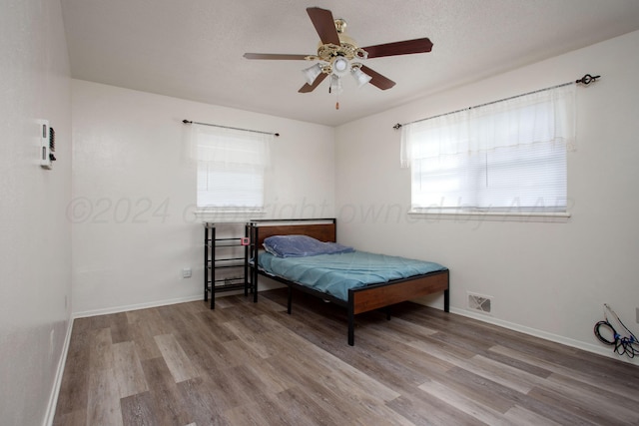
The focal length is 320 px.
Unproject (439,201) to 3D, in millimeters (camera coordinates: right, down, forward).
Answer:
(1421, -142, 3787)

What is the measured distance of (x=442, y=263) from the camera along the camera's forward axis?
3742 millimetres

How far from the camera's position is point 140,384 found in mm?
2141

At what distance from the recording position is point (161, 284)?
3893 mm

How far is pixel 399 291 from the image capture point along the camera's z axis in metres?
3.13

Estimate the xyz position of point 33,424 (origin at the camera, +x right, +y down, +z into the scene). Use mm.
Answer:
(-1228, 908, 1376)

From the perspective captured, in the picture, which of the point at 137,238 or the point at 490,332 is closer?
the point at 490,332

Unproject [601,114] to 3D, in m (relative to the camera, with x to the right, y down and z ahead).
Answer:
(2.30, -0.81, 2.62)

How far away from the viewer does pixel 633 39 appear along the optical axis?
8.10 ft

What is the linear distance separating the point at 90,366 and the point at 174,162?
2385 mm

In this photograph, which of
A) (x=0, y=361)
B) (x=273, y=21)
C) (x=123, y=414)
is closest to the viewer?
(x=0, y=361)

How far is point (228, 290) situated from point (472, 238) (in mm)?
3002

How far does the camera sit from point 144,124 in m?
3.78

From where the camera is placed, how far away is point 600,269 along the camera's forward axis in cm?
262

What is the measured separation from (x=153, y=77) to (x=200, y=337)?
2667mm

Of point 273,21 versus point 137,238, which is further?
point 137,238

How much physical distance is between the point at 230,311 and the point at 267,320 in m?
0.56

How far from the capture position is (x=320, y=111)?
4500 mm

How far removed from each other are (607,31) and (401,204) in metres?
2.44

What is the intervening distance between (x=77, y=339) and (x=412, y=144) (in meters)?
4.06

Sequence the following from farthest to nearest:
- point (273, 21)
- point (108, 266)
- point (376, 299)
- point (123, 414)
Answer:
1. point (108, 266)
2. point (376, 299)
3. point (273, 21)
4. point (123, 414)

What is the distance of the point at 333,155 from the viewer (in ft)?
17.8

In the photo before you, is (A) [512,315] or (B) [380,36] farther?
(A) [512,315]
